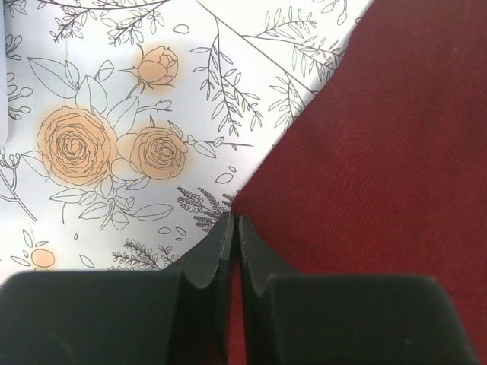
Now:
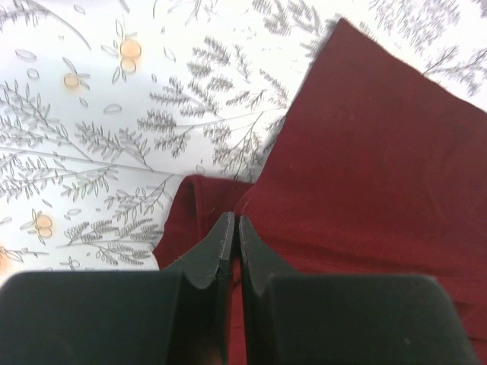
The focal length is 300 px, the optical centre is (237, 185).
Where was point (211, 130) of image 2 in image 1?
hidden
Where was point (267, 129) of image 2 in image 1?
hidden
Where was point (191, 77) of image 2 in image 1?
hidden
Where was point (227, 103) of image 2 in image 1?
hidden
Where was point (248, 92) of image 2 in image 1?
hidden
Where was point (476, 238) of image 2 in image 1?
out of view
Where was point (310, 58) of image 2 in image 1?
hidden
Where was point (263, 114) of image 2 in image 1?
hidden
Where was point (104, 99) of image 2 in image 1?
hidden
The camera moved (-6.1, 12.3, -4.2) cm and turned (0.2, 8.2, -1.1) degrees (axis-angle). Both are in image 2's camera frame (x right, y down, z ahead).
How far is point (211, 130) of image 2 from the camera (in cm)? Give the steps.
Match in image 1: hidden, so can't triangulate
Depth ≈ 20.2 cm
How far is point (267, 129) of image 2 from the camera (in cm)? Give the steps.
Match in image 1: hidden, so can't triangulate
Depth ≈ 20.6 cm
